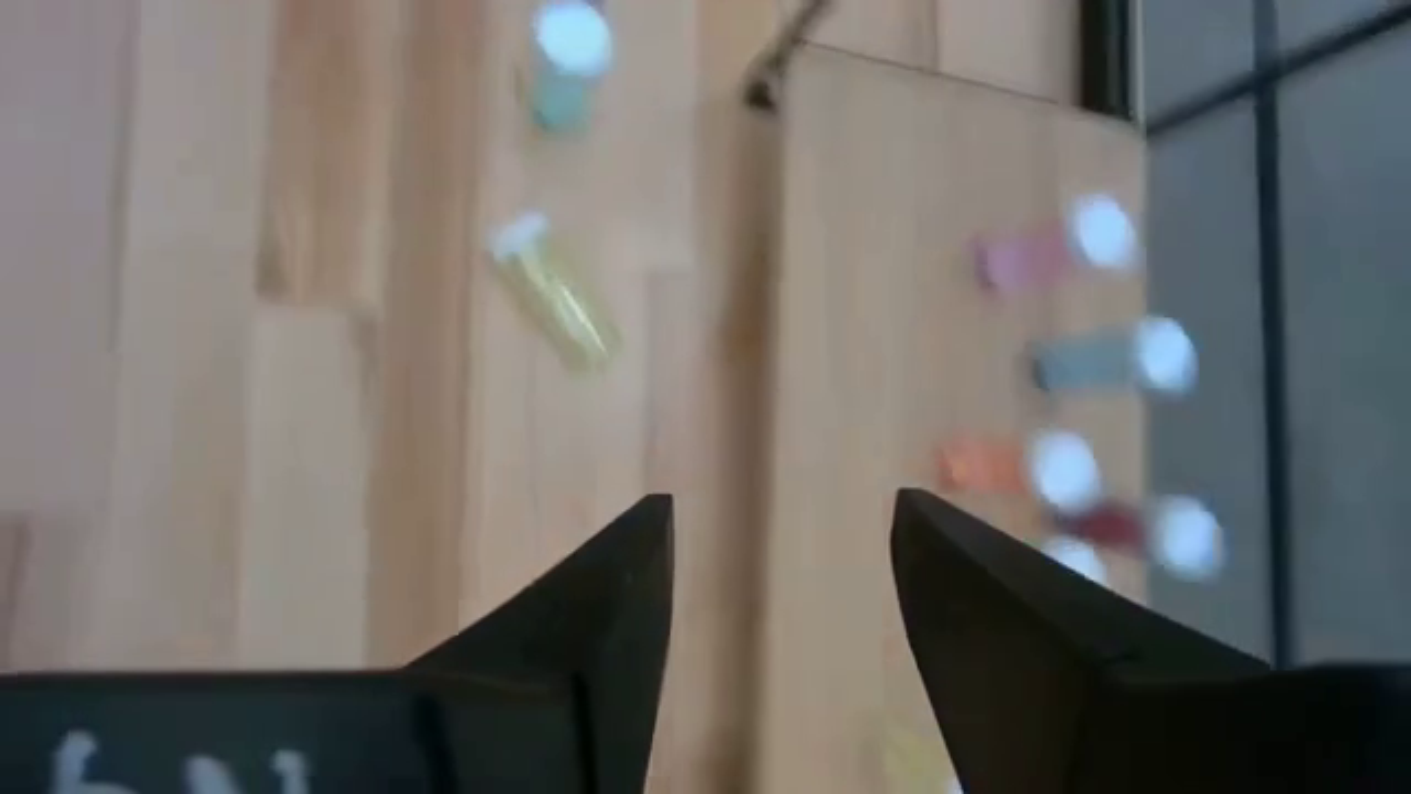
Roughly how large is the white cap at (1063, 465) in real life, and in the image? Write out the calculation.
Actual size ≈ 3.0 cm
Edge pixels: (1057, 431), (1071, 511)
Size in pixels = √((1071 - 1057)² + (511 - 431)²) = 81 px
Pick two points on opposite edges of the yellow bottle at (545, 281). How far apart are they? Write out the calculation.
Actual size ≈ 7.1 cm
Edge pixels: (510, 225), (600, 367)
Size in pixels = √((600 - 510)² + (367 - 225)²) = 168 px
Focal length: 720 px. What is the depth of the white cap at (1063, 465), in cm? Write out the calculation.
Depth = focal length × actual size / size in pixels = 720 × 3.0 / 81 = 26.7 cm
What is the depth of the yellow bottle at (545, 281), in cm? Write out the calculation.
Depth = focal length × actual size / size in pixels = 720 × 7.1 / 168 = 30.4 cm
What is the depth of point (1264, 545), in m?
1.622
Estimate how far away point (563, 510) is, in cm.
30.9
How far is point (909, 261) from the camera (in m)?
0.316
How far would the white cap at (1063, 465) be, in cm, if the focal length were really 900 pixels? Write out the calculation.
Depth = focal length × actual size / size in pixels = 900 × 3.0 / 81 = 33.3 cm
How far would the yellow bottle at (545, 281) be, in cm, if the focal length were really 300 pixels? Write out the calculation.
Depth = focal length × actual size / size in pixels = 300 × 7.1 / 168 = 12.7 cm
